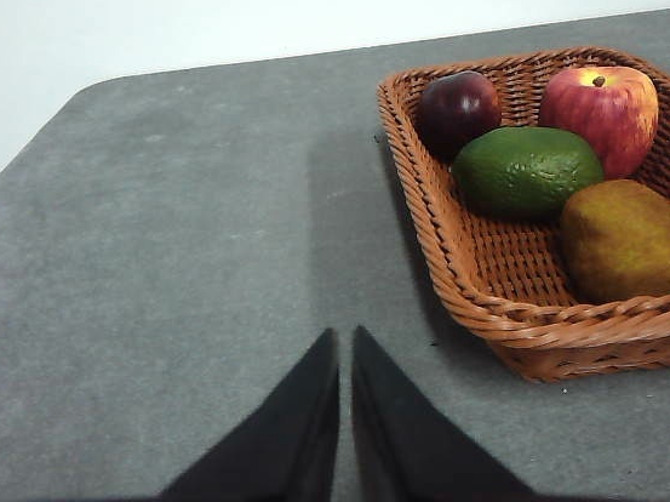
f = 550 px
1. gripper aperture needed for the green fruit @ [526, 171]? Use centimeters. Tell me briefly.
Measured across, the green fruit @ [526, 171] comes to 5.6 cm.
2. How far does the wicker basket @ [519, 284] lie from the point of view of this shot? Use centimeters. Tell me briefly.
The distance between the lens and the wicker basket @ [519, 284] is 28.9 cm.
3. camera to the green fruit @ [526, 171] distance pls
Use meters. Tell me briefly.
The camera sees the green fruit @ [526, 171] at a depth of 0.305 m.
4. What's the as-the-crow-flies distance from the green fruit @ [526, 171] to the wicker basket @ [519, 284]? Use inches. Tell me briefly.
As the crow flies, the green fruit @ [526, 171] to the wicker basket @ [519, 284] is 2.5 in.
